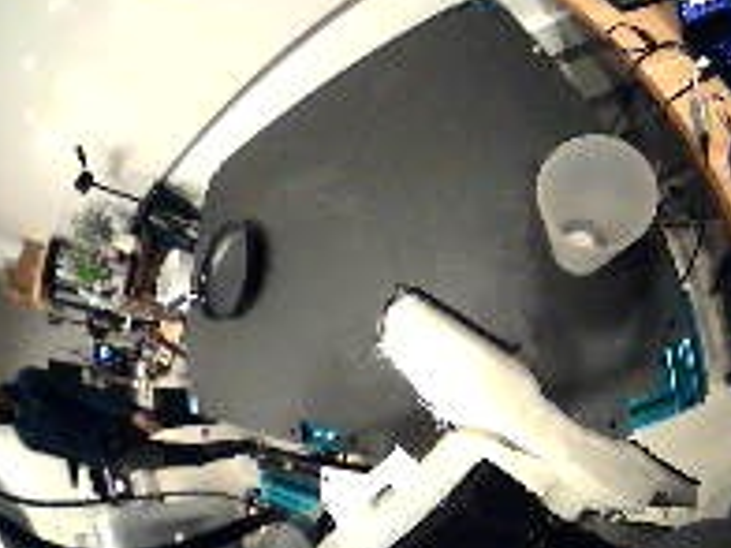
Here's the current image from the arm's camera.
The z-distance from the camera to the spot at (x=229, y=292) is 0.719 metres.
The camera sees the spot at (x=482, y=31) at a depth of 0.416 metres.
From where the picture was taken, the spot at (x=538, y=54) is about 0.341 metres away.
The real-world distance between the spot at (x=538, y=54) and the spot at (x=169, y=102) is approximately 1.049 metres.
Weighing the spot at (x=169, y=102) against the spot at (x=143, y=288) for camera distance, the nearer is the spot at (x=169, y=102).
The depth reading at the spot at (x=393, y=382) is 0.418 metres.
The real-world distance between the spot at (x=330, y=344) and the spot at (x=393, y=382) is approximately 0.136 metres.
